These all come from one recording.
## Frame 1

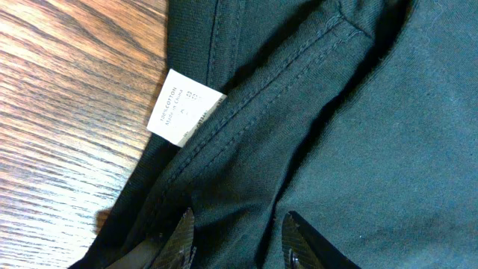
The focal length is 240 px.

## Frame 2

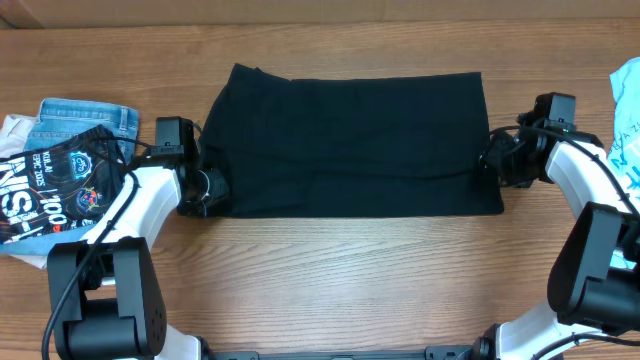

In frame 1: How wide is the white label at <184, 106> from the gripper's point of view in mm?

20 mm

